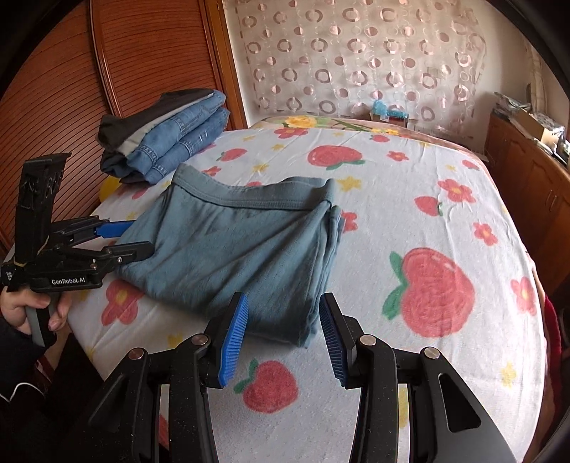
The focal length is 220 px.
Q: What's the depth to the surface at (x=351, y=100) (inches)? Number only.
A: 62.5
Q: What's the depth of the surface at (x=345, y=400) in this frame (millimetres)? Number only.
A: 101
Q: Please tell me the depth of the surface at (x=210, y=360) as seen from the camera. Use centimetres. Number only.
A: 6.7
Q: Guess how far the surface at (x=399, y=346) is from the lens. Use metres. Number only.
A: 0.115
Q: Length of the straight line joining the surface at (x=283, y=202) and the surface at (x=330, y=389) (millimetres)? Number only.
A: 152
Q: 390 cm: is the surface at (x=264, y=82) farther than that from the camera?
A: Nope.
